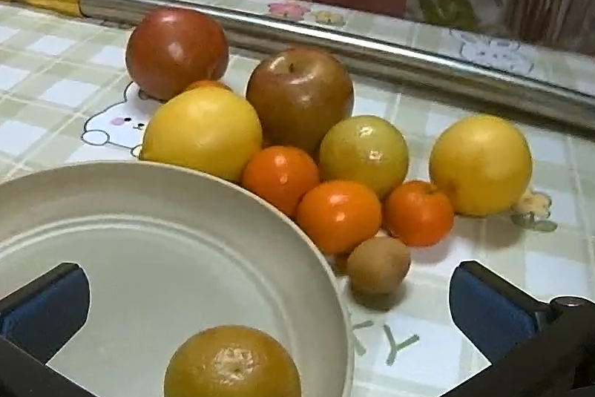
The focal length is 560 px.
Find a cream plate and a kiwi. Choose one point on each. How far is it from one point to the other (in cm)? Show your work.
Cream plate: at (148, 234), depth ≈ 26.9 cm
Kiwi: at (377, 266), depth ≈ 24.5 cm
Offset across the image ≈ 11.0 cm
Depth offset = 26.9 - 24.5 = 2.4 cm
Straight-line distance = sqrt(offset across the image^2 + depth offset^2) = sqrt(11.0^2 + 2.4^2) = 11.3 cm
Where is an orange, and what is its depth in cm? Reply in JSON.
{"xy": [233, 372], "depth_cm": 15.4}
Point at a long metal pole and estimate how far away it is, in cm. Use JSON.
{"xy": [444, 64], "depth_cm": 40.8}
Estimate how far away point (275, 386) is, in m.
0.155
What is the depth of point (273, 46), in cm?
45.1
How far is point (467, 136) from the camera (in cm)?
28.9
